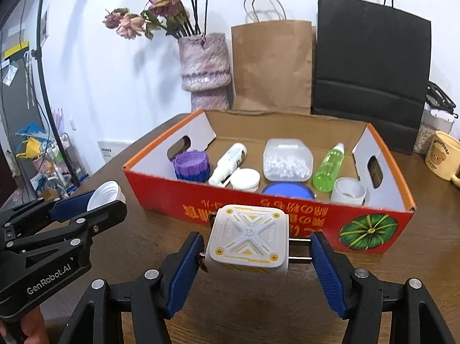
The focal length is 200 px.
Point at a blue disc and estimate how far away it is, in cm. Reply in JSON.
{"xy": [287, 189], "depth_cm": 24.9}
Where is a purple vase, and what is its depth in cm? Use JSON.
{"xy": [204, 55], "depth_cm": 38.2}
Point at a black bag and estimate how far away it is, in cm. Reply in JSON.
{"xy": [373, 49], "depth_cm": 27.6}
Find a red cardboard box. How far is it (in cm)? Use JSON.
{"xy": [372, 226], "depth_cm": 15.7}
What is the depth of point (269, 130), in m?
0.37
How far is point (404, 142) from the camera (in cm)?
35.1
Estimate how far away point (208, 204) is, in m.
0.20
